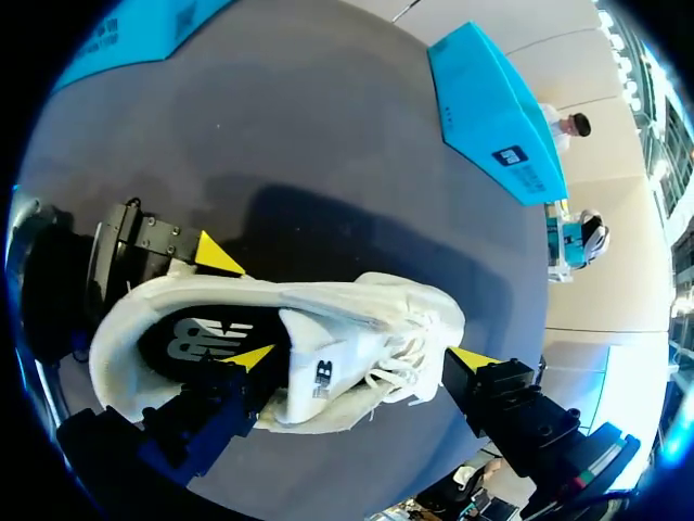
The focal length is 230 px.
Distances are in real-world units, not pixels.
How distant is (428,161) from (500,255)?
0.770 ft

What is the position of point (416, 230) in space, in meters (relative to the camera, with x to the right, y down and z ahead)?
(0.064, -0.042, 0.260)

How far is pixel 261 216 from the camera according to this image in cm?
17.1

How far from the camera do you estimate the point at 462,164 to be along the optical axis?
32.6cm

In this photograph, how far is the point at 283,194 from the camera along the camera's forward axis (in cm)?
18.1

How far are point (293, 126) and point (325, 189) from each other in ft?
0.243

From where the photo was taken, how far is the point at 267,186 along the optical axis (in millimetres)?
173

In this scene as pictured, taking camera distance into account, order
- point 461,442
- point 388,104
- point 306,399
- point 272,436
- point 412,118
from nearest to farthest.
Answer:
1. point 306,399
2. point 272,436
3. point 388,104
4. point 412,118
5. point 461,442

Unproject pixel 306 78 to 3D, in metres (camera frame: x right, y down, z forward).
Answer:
(-0.064, -0.213, 0.188)

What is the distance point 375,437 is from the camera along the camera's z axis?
0.222 meters

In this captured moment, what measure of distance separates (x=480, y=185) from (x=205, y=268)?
417mm

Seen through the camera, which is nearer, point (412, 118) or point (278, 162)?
point (278, 162)

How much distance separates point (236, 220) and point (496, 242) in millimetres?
407

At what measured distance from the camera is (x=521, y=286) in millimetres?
446

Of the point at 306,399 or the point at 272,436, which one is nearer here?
the point at 306,399

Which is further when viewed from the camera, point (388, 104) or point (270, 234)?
point (388, 104)

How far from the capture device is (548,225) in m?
1.376

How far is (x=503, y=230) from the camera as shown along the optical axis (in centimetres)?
39.5

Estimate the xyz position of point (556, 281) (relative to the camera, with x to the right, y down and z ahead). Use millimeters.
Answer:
(1627, 124, 1399)

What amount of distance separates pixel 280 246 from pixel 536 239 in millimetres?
691

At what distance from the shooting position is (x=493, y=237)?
367mm

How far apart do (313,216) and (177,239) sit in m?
0.118

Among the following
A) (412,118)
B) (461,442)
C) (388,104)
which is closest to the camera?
(388,104)
